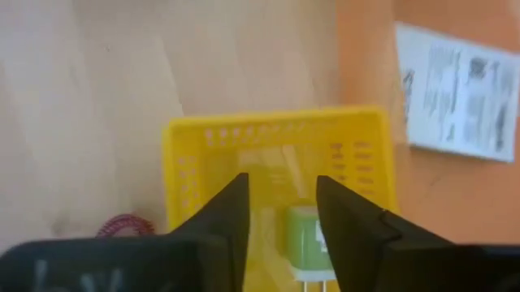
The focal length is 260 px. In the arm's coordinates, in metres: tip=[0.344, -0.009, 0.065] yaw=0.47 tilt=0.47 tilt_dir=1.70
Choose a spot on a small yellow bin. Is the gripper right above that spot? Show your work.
Small yellow bin: pixel (291, 146)
Spot straight below the gripper: (257, 181)
Offset right in the image ≈ 0.023 m
Offset up in the image ≈ 0.024 m
Image right, in the arm's axes = (cos(yaw), sin(yaw)) = (cos(0.47), sin(0.47)) = (0.892, 0.453)
Image up, in the arm's axes = (-sin(yaw), cos(yaw)) = (-0.453, 0.892)
Move = offset right × image right + offset up × image up = 0.023 × (0.892, 0.453) + 0.024 × (-0.453, 0.892) = (0.010, 0.032) m
Goal = tip + move = (0.344, -0.009) + (0.010, 0.032) = (0.354, 0.023) m
Length of the move = √(0.010² + 0.032²) = 0.034 m
Lined up (within 0.02 m)? 0.034 ≥ 0.02, so no
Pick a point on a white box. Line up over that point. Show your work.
White box: pixel (459, 74)
Spot straight below the gripper: (257, 181)
Offset right in the image ≈ 0.150 m
Offset up in the image ≈ 0.080 m
Image right, in the arm's axes = (cos(yaw), sin(yaw)) = (cos(0.47), sin(0.47)) = (0.892, 0.453)
Image up, in the arm's axes = (-sin(yaw), cos(yaw)) = (-0.453, 0.892)
Move = offset right × image right + offset up × image up = 0.150 × (0.892, 0.453) + 0.080 × (-0.453, 0.892) = (0.098, 0.139) m
Goal = tip + move = (0.344, -0.009) + (0.098, 0.139) = (0.442, 0.130) m
Length of the move = √(0.098² + 0.139²) = 0.170 m
Lined up already (within 0.02 m)? 0.170 ≥ 0.02, so no
